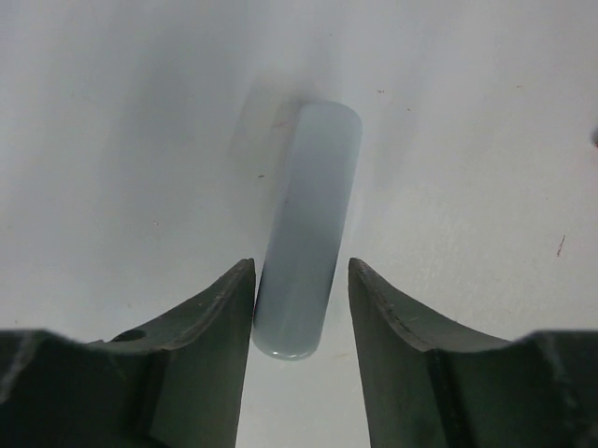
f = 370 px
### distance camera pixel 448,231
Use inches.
~7.2 inches.

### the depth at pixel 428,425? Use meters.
~0.062 meters.

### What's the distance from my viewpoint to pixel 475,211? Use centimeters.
~18.1 centimeters.

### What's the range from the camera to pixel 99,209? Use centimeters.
~19.4 centimeters.

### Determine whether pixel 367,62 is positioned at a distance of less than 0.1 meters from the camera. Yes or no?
No.

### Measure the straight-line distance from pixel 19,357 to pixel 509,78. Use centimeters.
~20.6 centimeters.

